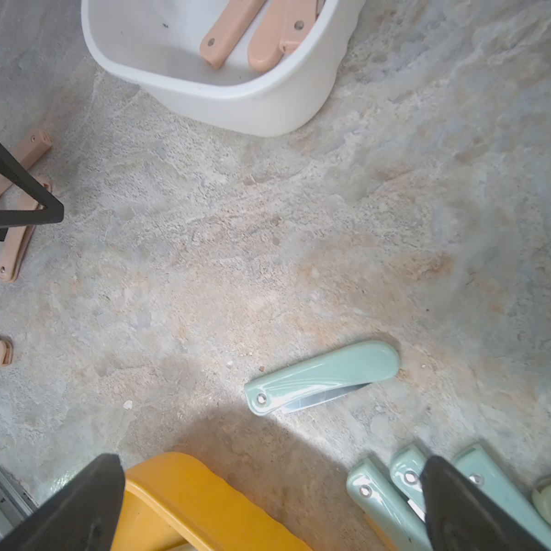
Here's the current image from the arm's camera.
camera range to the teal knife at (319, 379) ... 19.3 cm
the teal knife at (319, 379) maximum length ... 10.0 cm
